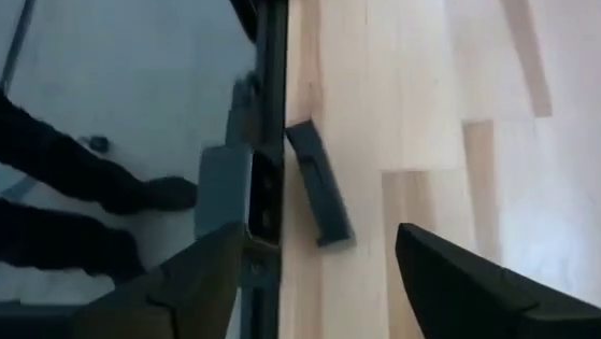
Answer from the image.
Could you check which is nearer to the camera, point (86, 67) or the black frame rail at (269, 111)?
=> the black frame rail at (269, 111)
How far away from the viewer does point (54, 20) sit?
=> 154.3 cm
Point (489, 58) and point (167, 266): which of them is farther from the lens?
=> point (489, 58)
